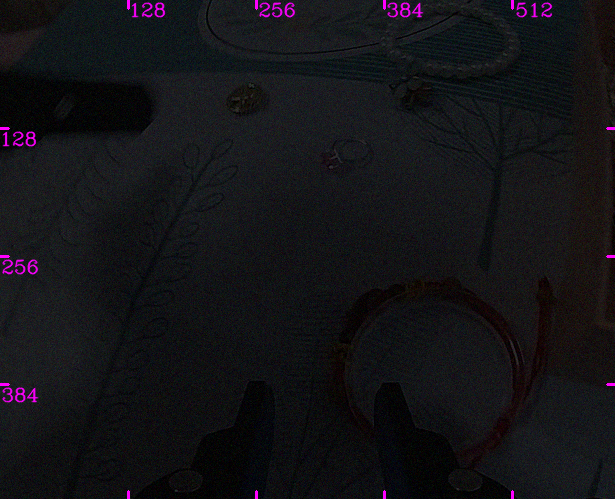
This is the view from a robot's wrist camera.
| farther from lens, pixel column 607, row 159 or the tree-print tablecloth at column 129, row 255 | The tree-print tablecloth at column 129, row 255. |
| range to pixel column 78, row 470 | 15.0cm. |
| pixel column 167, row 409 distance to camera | 15.5cm. |
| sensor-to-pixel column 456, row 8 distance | 22.0cm. |
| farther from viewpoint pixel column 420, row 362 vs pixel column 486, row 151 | Pixel column 486, row 151. |
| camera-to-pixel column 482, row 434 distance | 12.4cm. |
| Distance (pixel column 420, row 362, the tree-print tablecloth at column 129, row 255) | 13.6cm. |
